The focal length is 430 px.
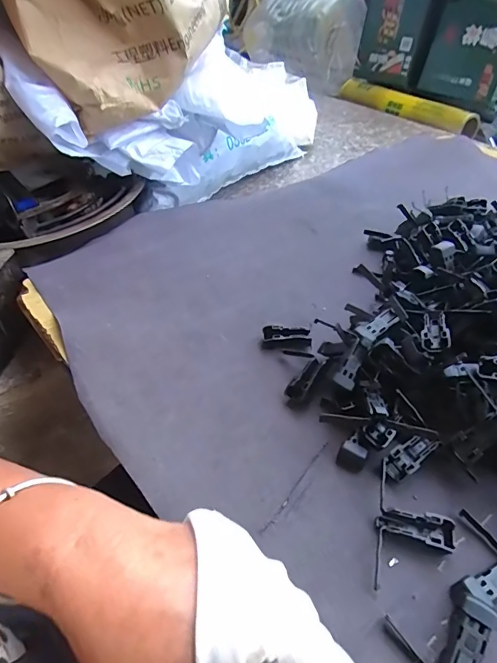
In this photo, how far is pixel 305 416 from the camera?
370mm

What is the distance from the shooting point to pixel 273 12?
4.460ft

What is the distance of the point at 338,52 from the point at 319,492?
1.35 m

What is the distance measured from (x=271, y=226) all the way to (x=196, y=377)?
10.61 inches

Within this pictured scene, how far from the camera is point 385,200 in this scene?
68.6 cm

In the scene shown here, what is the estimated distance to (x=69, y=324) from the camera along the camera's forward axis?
0.43 m

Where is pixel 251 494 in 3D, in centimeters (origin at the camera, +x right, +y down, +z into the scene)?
(0.2, 11.7, 31.2)

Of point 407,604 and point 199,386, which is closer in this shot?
point 407,604

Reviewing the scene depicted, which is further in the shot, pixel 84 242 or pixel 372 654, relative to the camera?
pixel 84 242

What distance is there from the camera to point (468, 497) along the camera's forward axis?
0.32 metres

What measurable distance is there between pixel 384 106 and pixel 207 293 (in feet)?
3.40

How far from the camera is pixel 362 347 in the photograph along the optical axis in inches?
13.93

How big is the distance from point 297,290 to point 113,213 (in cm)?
27.4

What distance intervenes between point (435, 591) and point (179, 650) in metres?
0.18

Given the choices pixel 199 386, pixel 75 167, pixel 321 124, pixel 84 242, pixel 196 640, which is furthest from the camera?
pixel 321 124

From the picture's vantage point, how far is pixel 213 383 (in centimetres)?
39.4

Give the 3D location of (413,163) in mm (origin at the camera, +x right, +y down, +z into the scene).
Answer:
(292, -297, 766)

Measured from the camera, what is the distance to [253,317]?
1.512ft

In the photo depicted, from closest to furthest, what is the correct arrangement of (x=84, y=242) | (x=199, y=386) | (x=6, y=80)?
(x=199, y=386)
(x=6, y=80)
(x=84, y=242)

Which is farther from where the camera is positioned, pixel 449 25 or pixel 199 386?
pixel 449 25

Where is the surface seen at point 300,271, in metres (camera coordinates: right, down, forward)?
(0.063, -0.072, 0.522)

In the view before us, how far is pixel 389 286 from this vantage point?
0.39 metres

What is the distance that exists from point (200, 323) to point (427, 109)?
1.04 meters
